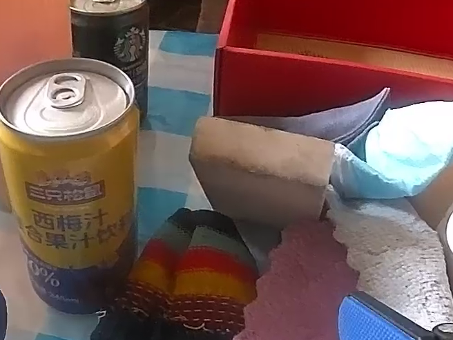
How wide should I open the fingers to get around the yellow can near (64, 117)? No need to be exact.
2 in
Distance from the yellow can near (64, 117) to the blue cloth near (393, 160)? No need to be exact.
6 in
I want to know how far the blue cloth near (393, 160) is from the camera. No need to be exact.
9 in
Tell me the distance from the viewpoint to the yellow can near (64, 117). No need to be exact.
7 in
